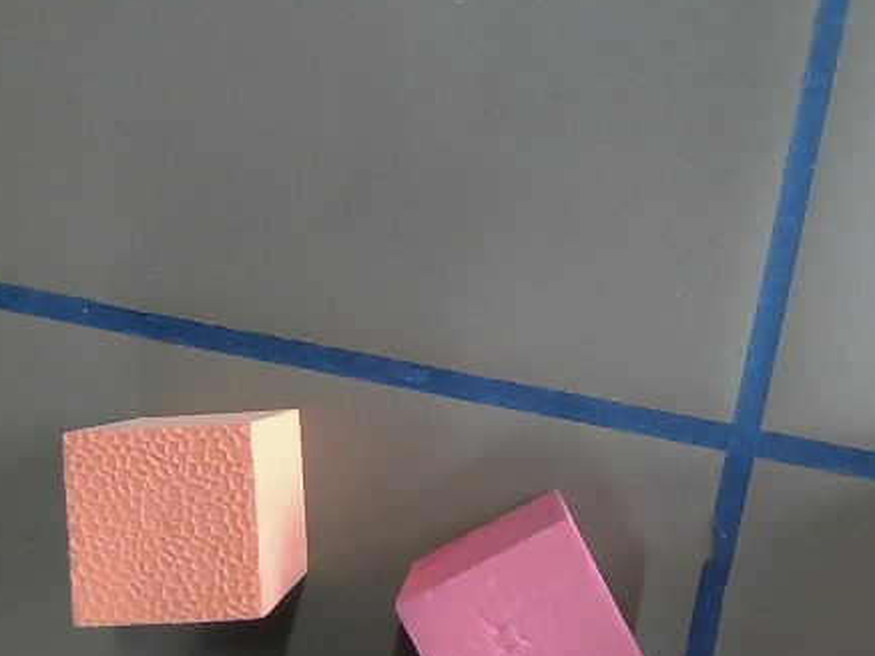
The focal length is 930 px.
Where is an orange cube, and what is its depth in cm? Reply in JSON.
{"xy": [185, 516], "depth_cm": 28.2}
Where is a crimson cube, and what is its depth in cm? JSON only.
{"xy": [526, 638], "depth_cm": 28.0}
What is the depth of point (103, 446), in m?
0.28
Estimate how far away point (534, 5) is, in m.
0.33
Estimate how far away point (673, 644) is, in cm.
33.6
